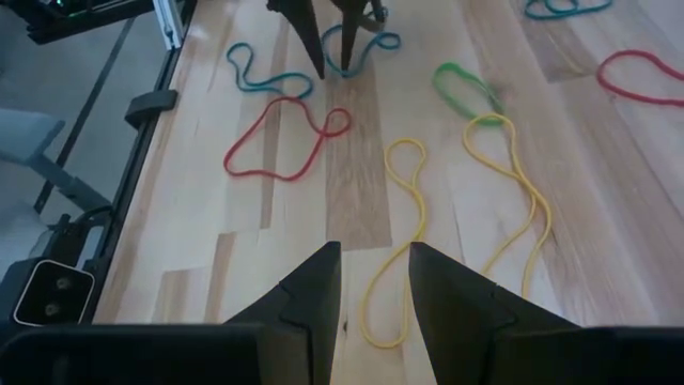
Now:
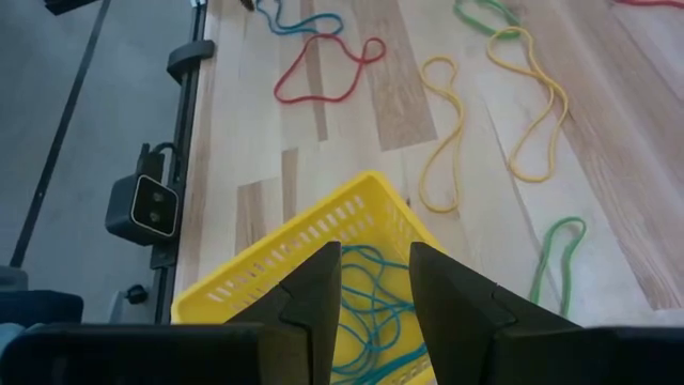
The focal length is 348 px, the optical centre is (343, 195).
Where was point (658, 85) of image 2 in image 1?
[665, 209]
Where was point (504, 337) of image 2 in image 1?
on the gripper
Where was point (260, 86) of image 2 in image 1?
[212, 150]
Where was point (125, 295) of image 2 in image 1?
hidden
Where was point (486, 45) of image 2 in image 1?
[463, 131]
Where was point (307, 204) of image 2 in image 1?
[231, 309]
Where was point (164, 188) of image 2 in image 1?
[76, 271]
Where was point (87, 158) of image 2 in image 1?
[91, 171]
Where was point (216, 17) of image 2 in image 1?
[187, 64]
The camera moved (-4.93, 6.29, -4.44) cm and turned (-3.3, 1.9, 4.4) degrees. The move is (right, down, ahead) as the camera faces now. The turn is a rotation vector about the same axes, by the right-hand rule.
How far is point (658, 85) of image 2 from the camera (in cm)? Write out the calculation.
Match in image 1: (665, 209)
Lens distortion: small
Without the rotation = (665, 209) rotated by (3.3, -1.9, -4.4) degrees = (644, 165)
Parallax in y = 165 - 85 = 80 px
Pixels from centre = 165 - 195 = -30 px
Depth = (focal length * move down - pixels from centre * move ahead) / parallax = (348 * 6.29 - (-30) * (-4.44)) / 80 = (2188.92 - 133.2) / 80 = 2055.72 / 80 = 25.7 cm
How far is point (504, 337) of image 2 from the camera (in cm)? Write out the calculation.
Match in image 1: it moves with the camera, so can't triangulate
Depth by eye: about 5.5 cm
